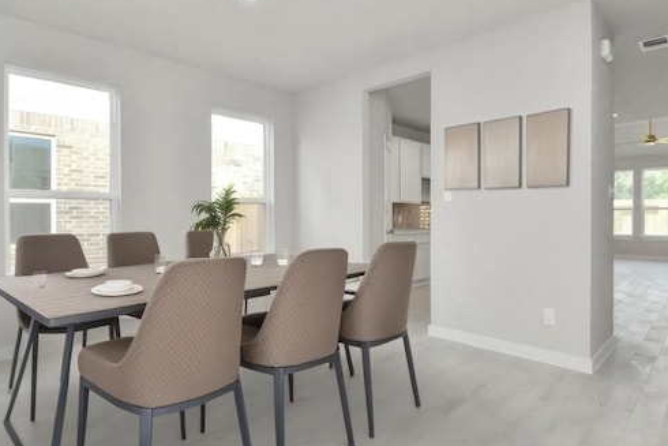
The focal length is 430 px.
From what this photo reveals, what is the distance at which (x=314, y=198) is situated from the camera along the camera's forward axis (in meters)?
5.12

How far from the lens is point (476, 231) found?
141 inches

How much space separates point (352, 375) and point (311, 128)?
310 cm

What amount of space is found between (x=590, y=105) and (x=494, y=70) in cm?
82

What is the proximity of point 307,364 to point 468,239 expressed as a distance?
7.11 feet

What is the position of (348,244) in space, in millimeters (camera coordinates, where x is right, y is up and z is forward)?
(163, -240, 4759)

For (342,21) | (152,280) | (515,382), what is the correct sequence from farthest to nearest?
(342,21), (515,382), (152,280)

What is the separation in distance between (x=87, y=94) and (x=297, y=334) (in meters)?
3.22

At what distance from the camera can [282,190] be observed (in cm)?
524

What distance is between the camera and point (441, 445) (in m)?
2.03

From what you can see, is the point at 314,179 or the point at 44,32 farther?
the point at 314,179

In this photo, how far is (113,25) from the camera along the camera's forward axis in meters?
3.43

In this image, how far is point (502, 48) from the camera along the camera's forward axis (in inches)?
133

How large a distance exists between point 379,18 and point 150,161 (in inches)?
96.9

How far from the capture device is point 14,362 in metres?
2.67

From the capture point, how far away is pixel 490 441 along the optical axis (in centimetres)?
207

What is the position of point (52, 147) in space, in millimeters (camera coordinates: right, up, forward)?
(-2346, 627, 3629)

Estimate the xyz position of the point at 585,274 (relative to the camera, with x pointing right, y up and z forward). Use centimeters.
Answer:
(177, -36, 299)

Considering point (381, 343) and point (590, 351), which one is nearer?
point (381, 343)

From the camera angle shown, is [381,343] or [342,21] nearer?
[381,343]

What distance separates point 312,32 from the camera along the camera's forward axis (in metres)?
3.54

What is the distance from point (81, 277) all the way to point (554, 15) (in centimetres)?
355

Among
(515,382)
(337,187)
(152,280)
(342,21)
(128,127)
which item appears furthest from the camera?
(337,187)
